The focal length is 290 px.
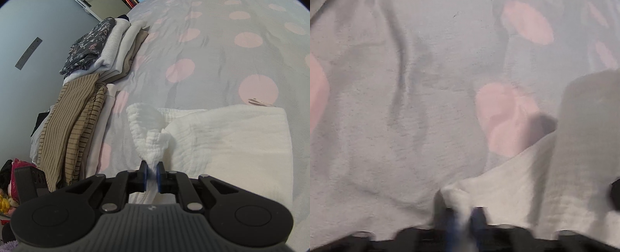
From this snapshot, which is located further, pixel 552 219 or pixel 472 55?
pixel 472 55

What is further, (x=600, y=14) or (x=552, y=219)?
(x=600, y=14)

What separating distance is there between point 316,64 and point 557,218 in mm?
178

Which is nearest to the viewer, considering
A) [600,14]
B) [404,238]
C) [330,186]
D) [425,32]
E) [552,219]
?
[404,238]

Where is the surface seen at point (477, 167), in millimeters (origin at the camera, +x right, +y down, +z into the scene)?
(9, 27, 190)

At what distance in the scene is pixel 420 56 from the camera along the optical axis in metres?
0.206

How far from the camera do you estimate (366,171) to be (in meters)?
0.152

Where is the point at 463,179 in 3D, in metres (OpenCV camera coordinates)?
(-0.001, 0.033, 0.180)

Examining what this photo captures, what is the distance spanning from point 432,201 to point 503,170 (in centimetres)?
4.9

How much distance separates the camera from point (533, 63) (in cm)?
28.3

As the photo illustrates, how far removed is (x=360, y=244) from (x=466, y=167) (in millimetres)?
109

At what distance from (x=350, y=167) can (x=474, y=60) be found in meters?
0.136

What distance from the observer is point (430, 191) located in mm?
166

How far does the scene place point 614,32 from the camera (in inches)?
20.62

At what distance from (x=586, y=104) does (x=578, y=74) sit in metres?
0.164

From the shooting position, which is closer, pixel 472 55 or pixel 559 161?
pixel 559 161

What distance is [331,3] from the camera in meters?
0.183

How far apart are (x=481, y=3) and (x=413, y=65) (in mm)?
129

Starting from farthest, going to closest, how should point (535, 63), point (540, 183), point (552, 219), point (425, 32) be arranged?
1. point (535, 63)
2. point (425, 32)
3. point (540, 183)
4. point (552, 219)

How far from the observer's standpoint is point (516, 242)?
0.088 meters

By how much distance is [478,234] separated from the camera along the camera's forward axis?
0.106 meters

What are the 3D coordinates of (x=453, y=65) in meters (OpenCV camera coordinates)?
(-0.008, -0.047, 0.220)

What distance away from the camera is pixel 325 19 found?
175 mm
